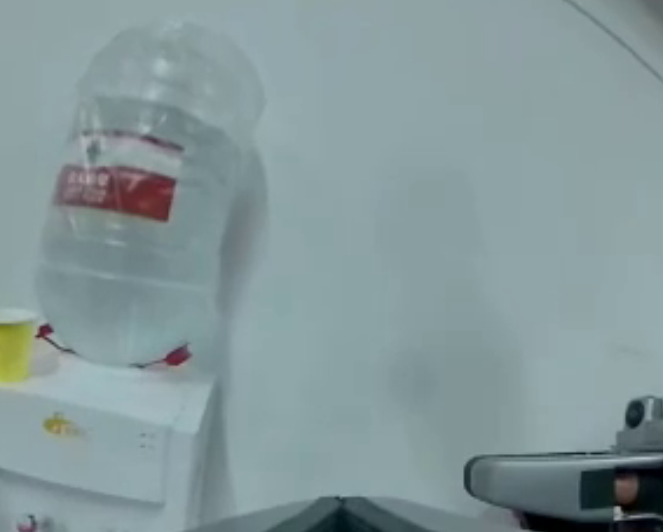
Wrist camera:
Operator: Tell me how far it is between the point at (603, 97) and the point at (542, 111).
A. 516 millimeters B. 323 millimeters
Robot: B
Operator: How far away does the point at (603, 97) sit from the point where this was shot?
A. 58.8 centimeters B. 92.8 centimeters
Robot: B
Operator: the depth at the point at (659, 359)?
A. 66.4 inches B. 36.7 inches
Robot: B
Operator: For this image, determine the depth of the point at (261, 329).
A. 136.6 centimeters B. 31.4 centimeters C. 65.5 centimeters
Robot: C
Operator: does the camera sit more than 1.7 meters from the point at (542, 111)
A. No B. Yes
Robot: A
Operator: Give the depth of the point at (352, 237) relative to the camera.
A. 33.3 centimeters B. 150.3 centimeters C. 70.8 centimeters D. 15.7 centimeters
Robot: C
